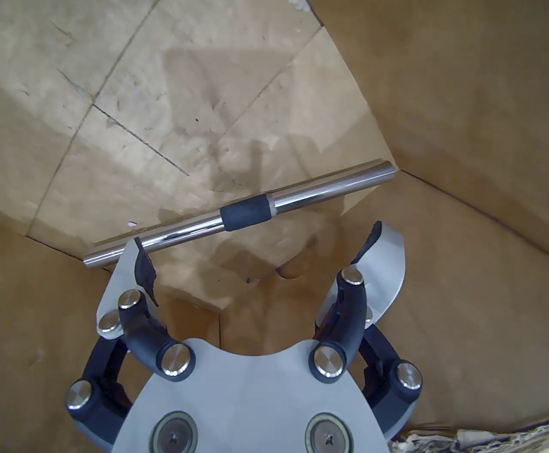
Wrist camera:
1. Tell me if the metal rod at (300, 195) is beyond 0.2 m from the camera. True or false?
false
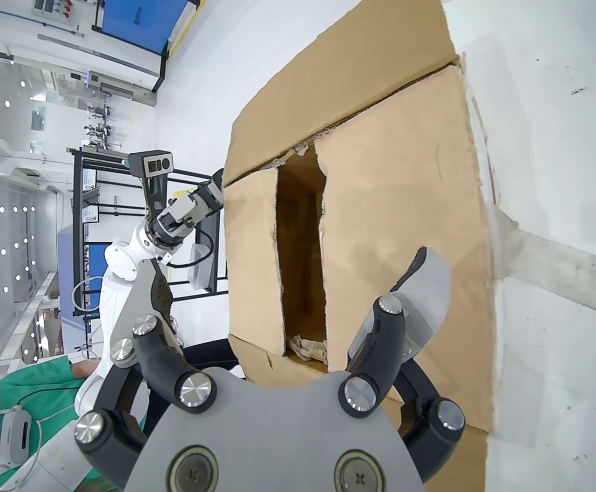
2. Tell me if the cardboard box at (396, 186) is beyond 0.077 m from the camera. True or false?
true
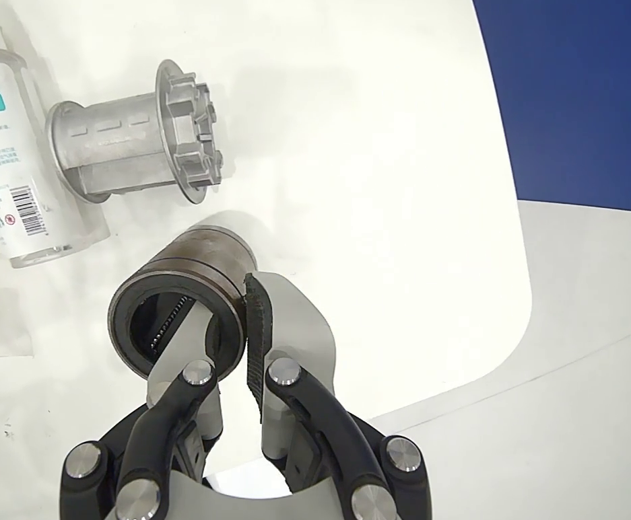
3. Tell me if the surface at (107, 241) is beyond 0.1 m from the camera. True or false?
true
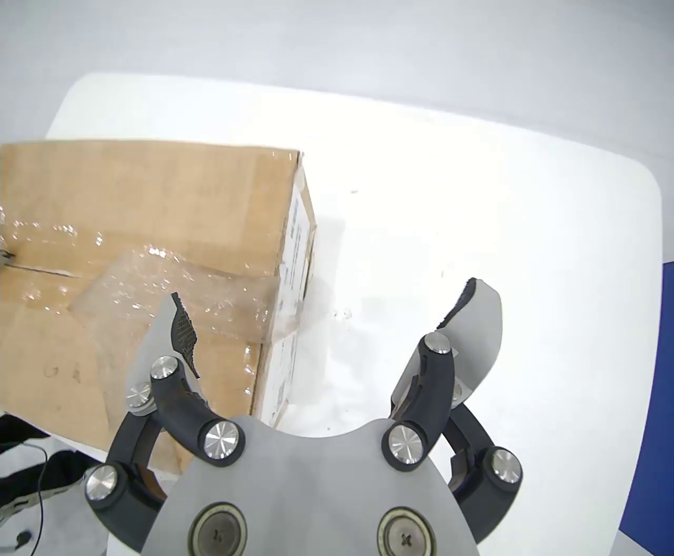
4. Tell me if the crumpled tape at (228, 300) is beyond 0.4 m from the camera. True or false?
false
